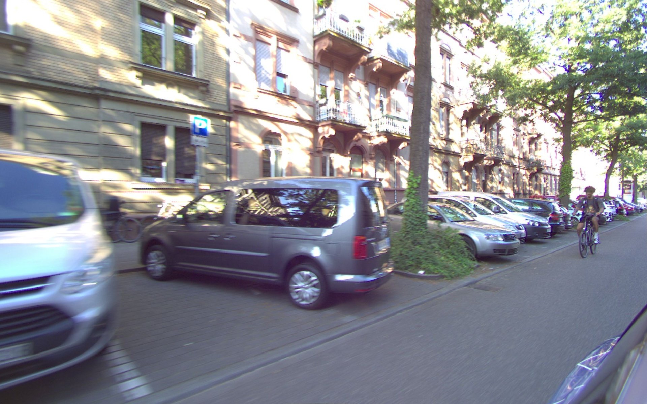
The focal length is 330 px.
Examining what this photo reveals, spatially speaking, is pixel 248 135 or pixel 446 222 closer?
pixel 446 222

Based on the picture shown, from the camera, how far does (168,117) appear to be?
1060cm

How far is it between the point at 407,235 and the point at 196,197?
462 centimetres

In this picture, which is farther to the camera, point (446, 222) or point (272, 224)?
point (446, 222)

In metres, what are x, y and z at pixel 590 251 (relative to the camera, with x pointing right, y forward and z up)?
(7.56, 9.33, -1.43)

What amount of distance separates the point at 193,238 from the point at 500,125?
3151 centimetres

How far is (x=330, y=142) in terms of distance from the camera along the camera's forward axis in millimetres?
15920

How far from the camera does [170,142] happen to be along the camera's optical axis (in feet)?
35.0

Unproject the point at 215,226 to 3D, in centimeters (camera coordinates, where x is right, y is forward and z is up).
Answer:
(-167, 536, -43)

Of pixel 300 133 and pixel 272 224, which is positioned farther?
pixel 300 133

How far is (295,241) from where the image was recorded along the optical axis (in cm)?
474

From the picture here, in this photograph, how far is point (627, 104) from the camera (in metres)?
18.4

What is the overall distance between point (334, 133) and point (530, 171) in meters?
29.6

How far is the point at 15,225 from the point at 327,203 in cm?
329

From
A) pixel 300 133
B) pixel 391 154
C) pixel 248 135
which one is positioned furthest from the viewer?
pixel 391 154

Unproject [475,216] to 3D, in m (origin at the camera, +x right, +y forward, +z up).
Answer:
(4.47, 9.58, -0.50)

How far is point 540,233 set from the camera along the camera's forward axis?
1171 cm

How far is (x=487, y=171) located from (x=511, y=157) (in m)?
4.79

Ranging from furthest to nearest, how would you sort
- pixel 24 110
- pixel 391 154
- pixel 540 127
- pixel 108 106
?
pixel 540 127, pixel 391 154, pixel 108 106, pixel 24 110

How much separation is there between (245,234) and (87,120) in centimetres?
723

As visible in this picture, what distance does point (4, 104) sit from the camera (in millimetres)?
8274

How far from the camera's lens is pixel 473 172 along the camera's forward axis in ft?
86.0

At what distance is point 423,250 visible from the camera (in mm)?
6910
